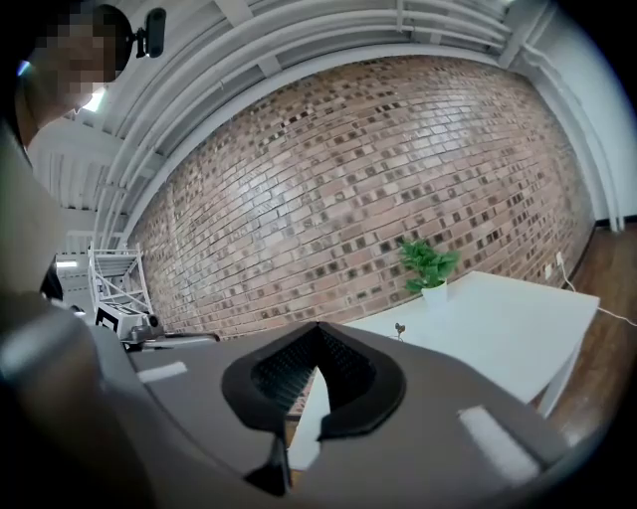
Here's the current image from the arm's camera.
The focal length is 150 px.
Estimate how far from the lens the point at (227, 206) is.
83.4 centimetres from the camera.
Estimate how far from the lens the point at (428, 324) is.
41.7 centimetres from the camera.
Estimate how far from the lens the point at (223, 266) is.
84.1 centimetres from the camera.
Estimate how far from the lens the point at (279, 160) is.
76.2 centimetres from the camera.
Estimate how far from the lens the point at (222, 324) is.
85.5 centimetres from the camera.
